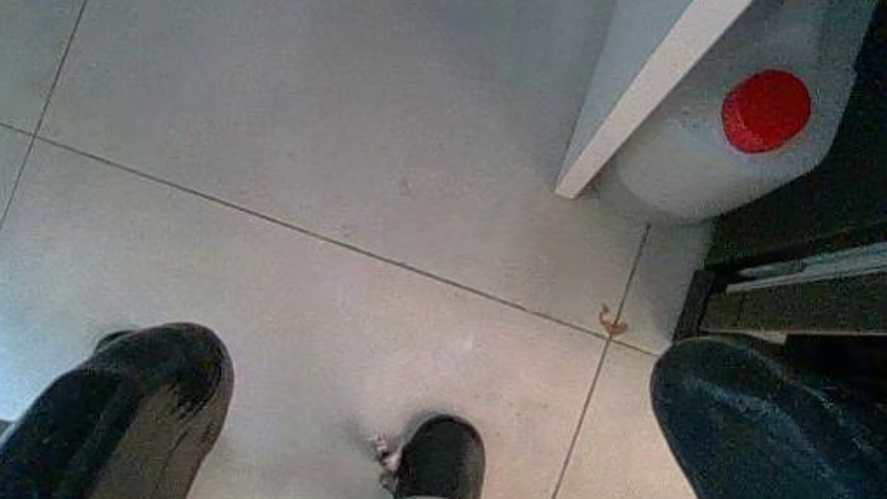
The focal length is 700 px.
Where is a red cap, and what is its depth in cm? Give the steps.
Position in the image: (755, 117)
Edge pixels: (753, 74), (778, 148)
Apparent span = sqrt((778 - 753)**2 + (148 - 74)**2) = 78 px
Actual span ~ 4.6 cm
Distance from the camera = focal length * actual span / apparent span = 700 * 4.6 / 78 = 41.3 cm
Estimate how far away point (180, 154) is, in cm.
66.5
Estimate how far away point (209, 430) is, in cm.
10.0
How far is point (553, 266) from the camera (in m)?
0.630
